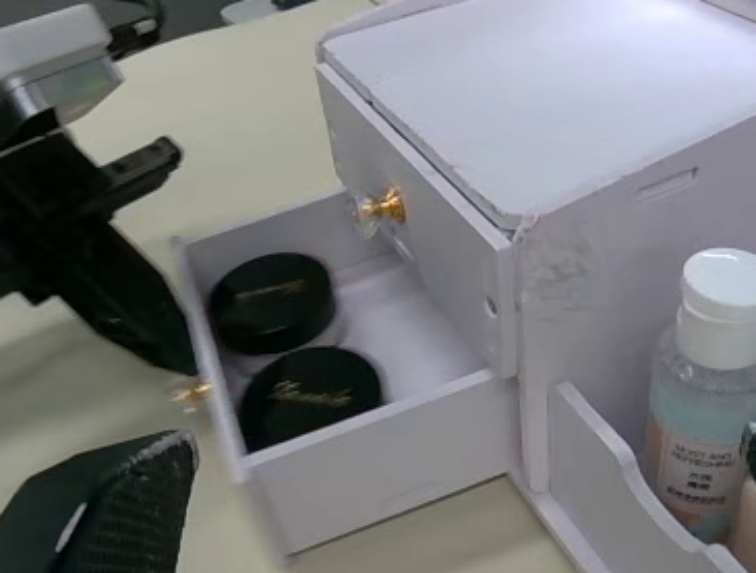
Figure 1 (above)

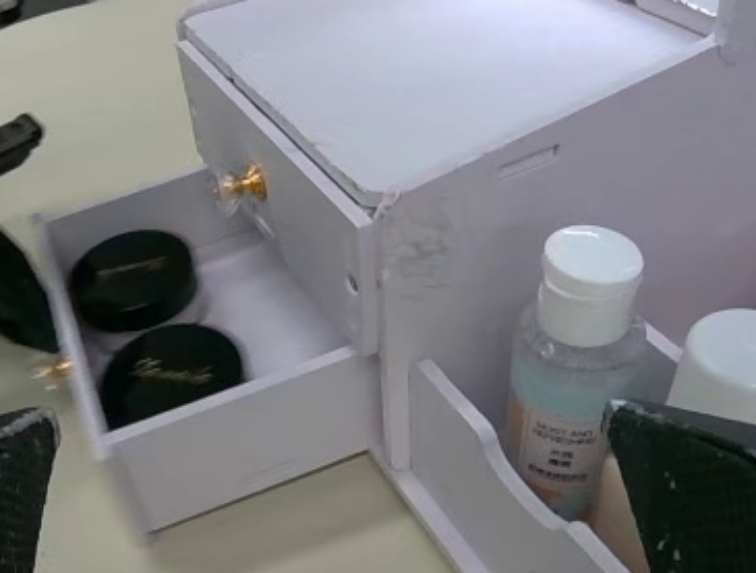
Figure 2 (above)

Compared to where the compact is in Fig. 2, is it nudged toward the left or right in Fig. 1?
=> right
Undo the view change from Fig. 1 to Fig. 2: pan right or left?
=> left
